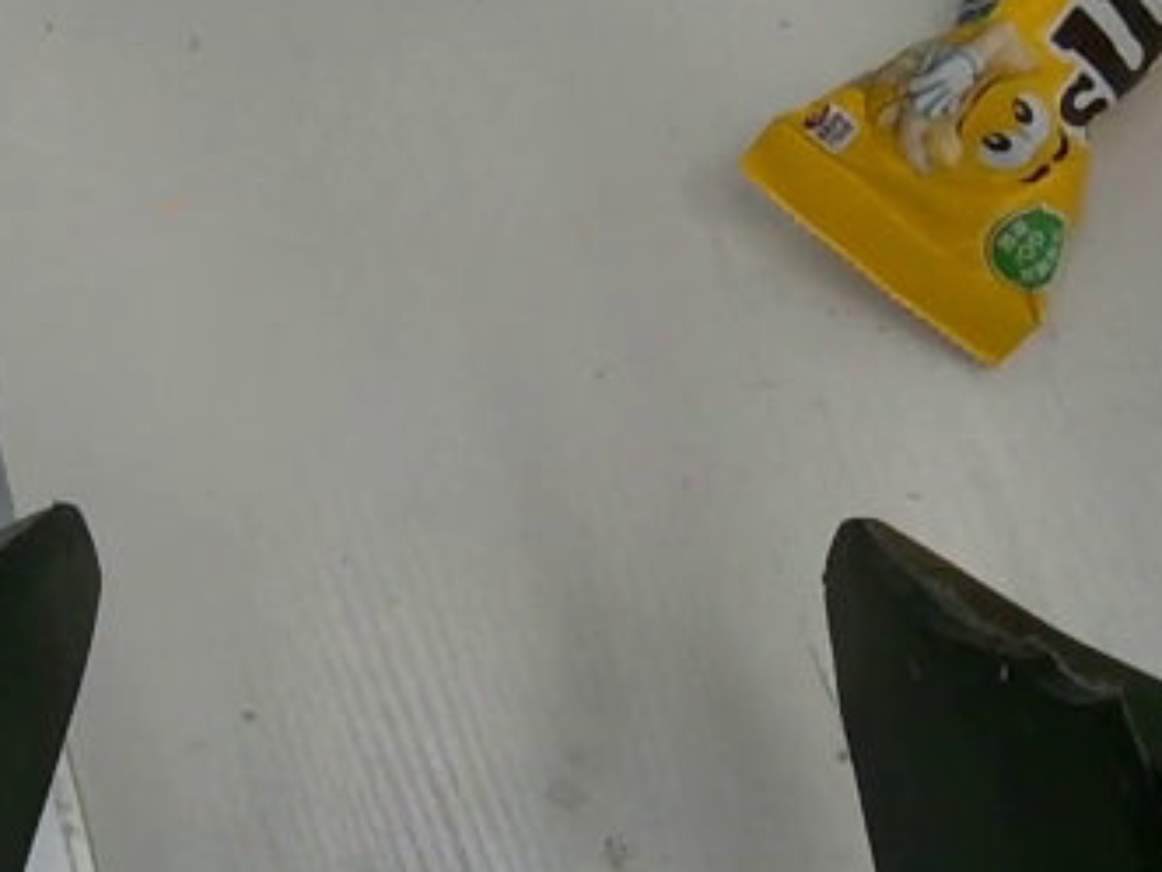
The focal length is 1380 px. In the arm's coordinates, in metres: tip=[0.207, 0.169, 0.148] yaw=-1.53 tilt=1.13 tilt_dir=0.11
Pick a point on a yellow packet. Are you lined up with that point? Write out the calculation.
Yellow packet: at (939, 169)
Going straight down, the gripper lands at: (584, 634)
Offset right in the picture: about 0.071 m
Offset up in the picture: about 0.083 m
Picture right, in the arm's axes = (cos(yaw), sin(yaw)) = (cos(-1.53), sin(-1.53)) = (0.041, -0.999)
Picture up, in the arm's axes = (-sin(yaw), cos(yaw)) = (0.999, 0.041)
Move = offset right * picture right + offset up * picture up = 0.071 * (0.041, -0.999) + 0.083 * (0.999, 0.041) = (0.086, -0.068) m
Target = tip + move = (0.207, 0.169) + (0.086, -0.068) = (0.293, 0.101) m
Distance to move = sqrt(0.086^2 + (-0.068)^2) = 0.110 m
Lined up (within 0.02 m)? 0.110 >= 0.02, so no
